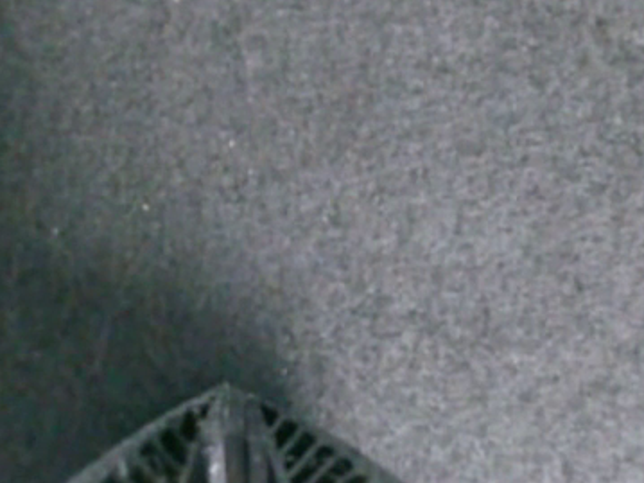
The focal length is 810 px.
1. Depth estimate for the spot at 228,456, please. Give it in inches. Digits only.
4.6
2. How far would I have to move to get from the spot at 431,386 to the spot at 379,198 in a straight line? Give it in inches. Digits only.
1.3
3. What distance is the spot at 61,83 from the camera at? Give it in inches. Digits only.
5.4
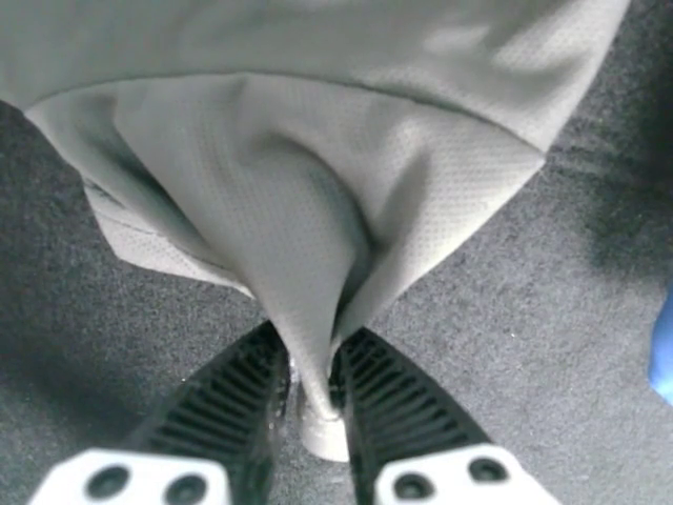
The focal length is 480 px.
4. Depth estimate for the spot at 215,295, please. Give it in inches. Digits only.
6.8
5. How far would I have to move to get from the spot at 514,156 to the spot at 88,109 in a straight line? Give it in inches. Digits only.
4.8
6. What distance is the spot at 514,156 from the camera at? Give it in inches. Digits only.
5.2
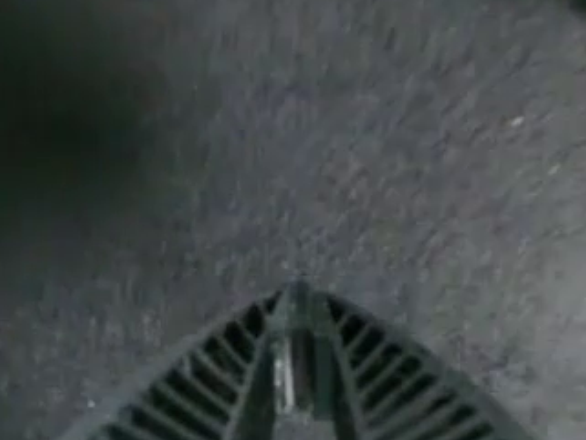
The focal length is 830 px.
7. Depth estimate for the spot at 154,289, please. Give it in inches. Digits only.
8.2
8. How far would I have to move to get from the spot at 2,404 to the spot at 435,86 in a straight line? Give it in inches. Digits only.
5.2
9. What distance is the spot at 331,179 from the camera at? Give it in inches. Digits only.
8.1
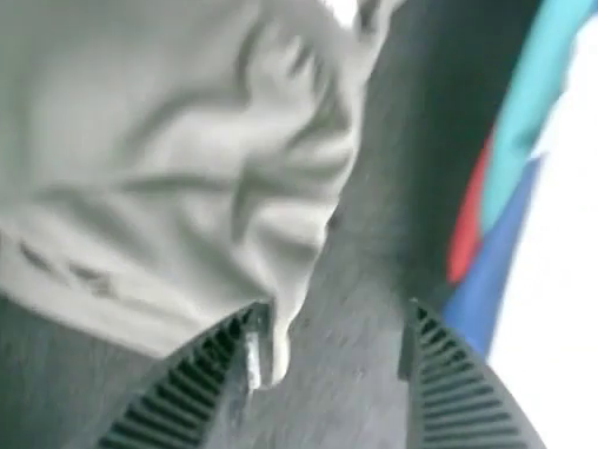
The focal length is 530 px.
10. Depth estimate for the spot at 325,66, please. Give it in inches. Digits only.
8.3
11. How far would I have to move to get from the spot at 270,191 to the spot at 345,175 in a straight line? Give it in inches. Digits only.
1.3
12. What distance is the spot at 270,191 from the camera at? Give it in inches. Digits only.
8.7
